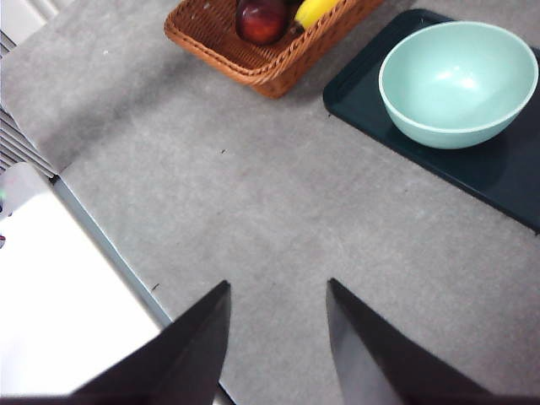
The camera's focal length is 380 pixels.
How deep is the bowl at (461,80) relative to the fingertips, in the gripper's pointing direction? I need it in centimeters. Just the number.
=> 28.2
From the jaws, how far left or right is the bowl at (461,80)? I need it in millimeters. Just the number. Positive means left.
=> -178
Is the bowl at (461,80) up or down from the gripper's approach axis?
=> up
